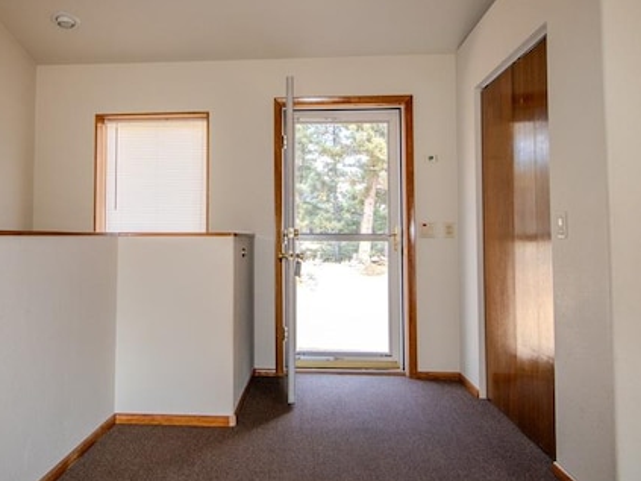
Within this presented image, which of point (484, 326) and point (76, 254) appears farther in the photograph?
point (484, 326)

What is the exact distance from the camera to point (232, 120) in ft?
11.2

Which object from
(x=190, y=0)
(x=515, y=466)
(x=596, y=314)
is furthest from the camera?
(x=190, y=0)

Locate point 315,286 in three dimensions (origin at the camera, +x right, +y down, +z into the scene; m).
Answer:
(-0.05, 0.35, 3.76)

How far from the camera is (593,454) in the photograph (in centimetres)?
194

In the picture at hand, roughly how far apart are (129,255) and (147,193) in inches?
44.0

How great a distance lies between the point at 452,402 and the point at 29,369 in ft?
7.77

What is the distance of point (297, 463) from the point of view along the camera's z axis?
2.15m

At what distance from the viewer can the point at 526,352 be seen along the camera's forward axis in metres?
2.56

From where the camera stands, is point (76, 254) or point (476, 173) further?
point (476, 173)

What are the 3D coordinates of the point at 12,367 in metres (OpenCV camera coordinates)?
(-1.11, 0.46, 1.60)

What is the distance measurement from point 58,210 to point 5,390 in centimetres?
212

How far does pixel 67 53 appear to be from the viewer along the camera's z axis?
3162 millimetres

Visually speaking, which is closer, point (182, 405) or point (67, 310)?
point (67, 310)

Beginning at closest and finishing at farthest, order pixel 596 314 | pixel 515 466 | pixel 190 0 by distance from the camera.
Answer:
pixel 596 314 < pixel 515 466 < pixel 190 0

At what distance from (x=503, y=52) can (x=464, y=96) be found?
2.26ft

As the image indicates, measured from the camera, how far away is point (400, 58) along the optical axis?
3.46m

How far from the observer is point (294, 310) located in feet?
9.12

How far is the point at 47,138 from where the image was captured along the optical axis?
10.9 ft

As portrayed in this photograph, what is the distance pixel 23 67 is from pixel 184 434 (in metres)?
2.76

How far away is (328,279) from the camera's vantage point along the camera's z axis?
12.3ft

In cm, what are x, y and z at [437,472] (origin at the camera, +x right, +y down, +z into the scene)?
(48, 99, 216)

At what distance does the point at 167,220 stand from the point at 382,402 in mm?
1953
